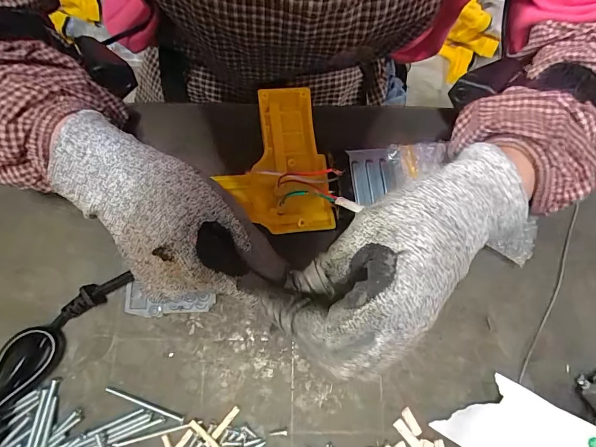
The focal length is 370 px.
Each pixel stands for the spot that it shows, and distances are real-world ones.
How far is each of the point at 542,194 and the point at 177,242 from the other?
0.220m

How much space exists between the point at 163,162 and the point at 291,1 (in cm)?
14.9

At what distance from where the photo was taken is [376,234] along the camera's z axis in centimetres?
19.6

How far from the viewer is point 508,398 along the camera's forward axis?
0.268 meters

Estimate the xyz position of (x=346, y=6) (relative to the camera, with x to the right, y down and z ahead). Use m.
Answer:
(0.036, -0.159, 0.272)

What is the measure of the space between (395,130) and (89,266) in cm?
27.8

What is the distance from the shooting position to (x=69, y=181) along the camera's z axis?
226 mm

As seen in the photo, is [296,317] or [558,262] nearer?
[296,317]

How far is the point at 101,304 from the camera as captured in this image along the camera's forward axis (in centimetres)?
29.0

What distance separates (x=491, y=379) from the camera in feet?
0.916

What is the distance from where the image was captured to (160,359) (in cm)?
28.4

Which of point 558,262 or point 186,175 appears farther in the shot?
point 558,262

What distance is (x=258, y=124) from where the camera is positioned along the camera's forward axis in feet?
1.037

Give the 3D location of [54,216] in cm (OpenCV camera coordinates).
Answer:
(-19.6, -0.5, 30.4)

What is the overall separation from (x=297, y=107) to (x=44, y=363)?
0.276 meters

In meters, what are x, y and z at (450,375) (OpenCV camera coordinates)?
(0.118, 0.118, 0.280)

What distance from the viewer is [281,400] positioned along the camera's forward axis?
27.7 cm

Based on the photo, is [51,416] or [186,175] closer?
[186,175]

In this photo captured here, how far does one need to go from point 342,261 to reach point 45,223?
0.251 metres

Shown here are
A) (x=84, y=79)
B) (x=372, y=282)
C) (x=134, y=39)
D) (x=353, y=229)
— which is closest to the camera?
(x=372, y=282)

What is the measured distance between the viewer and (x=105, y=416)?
27.5 centimetres

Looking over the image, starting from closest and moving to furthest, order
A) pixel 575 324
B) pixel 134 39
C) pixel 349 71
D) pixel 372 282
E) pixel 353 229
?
pixel 372 282
pixel 353 229
pixel 575 324
pixel 134 39
pixel 349 71

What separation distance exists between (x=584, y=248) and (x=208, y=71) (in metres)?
0.428
